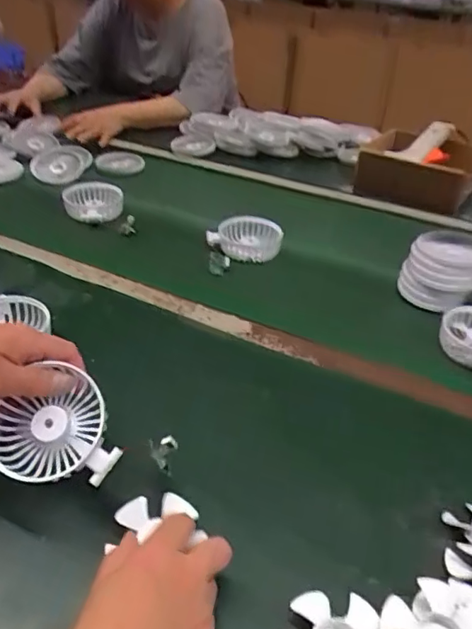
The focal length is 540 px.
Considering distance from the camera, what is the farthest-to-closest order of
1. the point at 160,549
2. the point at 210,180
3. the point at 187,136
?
the point at 187,136
the point at 210,180
the point at 160,549

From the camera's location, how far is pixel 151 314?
65.4 cm

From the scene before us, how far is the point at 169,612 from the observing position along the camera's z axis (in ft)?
1.03

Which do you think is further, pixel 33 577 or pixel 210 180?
pixel 210 180

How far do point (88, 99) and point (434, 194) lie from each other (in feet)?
3.48

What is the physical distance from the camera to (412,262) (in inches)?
26.67

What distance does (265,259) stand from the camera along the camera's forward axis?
0.79 m

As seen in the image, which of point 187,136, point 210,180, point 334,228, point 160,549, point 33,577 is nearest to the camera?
point 160,549

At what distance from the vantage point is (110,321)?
25.21 inches

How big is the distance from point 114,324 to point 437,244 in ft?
1.38

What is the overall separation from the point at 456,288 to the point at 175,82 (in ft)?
3.77

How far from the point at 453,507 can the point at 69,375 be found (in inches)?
13.08

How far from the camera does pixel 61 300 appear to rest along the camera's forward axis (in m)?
0.67

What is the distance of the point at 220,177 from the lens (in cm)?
108.7

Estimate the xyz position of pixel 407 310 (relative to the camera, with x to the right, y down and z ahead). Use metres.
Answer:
(0.224, -0.005, 0.696)

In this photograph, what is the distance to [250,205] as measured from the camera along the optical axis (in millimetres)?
1066

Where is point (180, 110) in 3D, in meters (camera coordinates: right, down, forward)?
(-0.131, -0.476, 1.263)

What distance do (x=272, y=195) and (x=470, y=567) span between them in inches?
30.99

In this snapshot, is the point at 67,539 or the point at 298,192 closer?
the point at 67,539

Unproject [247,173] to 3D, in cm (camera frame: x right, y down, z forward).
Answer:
(2.3, -28.3, 107.9)

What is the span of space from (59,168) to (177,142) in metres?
0.26

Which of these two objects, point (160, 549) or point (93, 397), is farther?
point (93, 397)

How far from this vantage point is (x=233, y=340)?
61.2 centimetres
